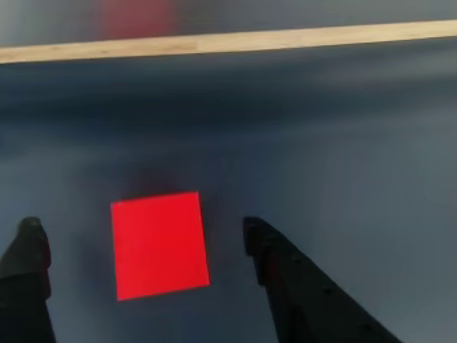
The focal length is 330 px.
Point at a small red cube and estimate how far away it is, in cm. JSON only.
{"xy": [158, 246], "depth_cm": 10.8}
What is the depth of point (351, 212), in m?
0.148
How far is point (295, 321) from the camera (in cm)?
8.0
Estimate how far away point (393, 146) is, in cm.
15.9
